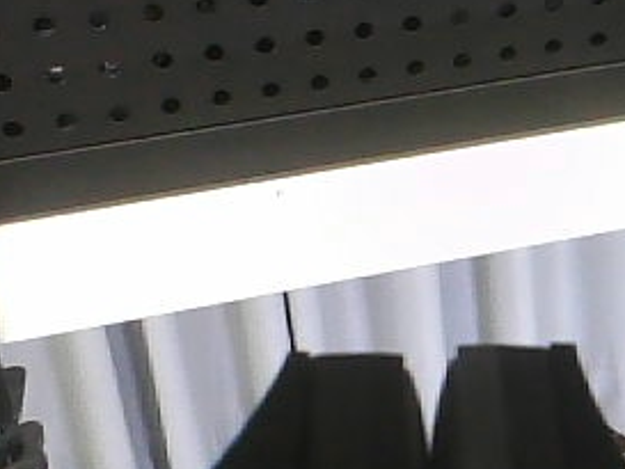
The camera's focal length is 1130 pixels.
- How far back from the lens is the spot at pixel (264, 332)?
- Around 1.211 m.
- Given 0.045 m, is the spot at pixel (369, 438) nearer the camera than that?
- nope
